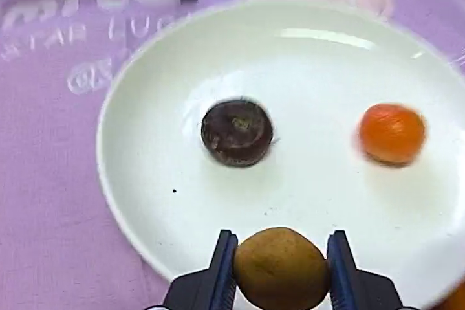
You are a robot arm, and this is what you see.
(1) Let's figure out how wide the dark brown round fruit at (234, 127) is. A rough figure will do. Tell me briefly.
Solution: Roughly 4 cm.
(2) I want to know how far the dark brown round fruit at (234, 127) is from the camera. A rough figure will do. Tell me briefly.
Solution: Estimated at 24 cm.
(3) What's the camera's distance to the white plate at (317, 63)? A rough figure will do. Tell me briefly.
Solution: Approximately 31 cm.
